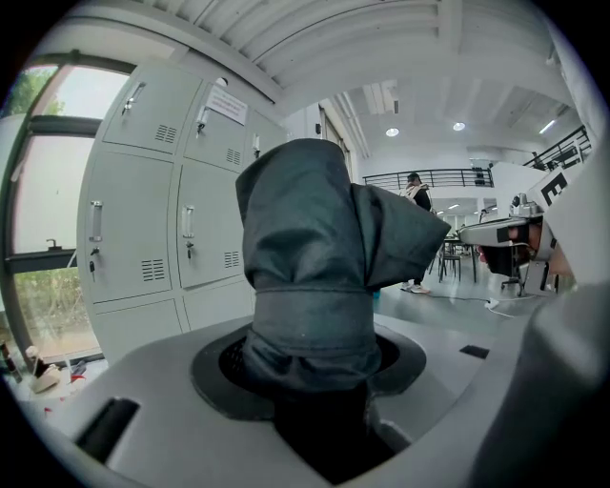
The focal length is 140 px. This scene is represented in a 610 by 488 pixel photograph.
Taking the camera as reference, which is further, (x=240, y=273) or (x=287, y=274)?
(x=240, y=273)

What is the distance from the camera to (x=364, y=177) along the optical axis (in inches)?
209.19

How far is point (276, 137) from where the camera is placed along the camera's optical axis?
750mm

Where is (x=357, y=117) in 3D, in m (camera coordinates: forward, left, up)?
(3.707, -1.701, 4.165)

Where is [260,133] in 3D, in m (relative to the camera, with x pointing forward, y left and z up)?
(0.644, 0.245, 0.589)

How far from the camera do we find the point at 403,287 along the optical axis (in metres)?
1.821

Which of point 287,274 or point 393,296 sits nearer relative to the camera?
point 287,274

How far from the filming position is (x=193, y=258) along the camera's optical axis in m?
0.406

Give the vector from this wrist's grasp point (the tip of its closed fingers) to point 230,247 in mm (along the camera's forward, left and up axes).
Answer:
(427, 313, 38)

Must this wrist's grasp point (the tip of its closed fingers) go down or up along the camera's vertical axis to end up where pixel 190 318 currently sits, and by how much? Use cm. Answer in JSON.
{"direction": "down", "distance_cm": 20.8}

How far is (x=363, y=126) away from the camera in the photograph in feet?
14.931

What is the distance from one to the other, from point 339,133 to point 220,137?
5.025 metres

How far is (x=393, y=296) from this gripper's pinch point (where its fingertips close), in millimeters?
2016

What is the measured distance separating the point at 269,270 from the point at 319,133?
298.9cm

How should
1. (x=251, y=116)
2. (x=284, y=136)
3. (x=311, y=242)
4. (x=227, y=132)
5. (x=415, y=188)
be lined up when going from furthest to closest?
(x=415, y=188)
(x=284, y=136)
(x=251, y=116)
(x=227, y=132)
(x=311, y=242)

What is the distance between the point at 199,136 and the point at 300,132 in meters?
1.882

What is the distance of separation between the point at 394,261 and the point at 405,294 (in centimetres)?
216.2

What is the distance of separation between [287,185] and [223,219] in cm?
54.2

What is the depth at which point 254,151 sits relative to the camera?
0.624 meters

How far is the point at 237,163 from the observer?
55.1 cm

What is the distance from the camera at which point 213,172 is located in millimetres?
460

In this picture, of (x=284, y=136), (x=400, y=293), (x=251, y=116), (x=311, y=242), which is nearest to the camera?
(x=311, y=242)

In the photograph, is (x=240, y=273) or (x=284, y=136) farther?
(x=284, y=136)

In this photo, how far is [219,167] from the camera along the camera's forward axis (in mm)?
484

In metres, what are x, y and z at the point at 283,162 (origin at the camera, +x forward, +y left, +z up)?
(0.072, 0.012, 0.044)

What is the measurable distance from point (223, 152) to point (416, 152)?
20.536 ft

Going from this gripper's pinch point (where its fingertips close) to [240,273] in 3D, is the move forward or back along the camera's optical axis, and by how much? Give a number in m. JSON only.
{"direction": "forward", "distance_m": 0.468}
